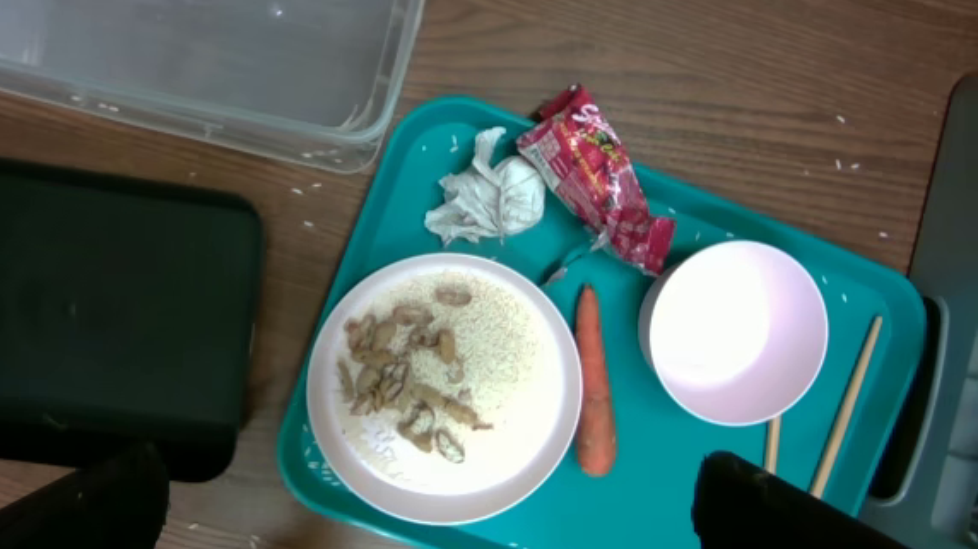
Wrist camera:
The side of the gripper that the teal tray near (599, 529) is on is the right.
In the gripper's camera frame, the direction toward the teal tray is down.
The photo places the teal tray at a depth of 0.407 metres.
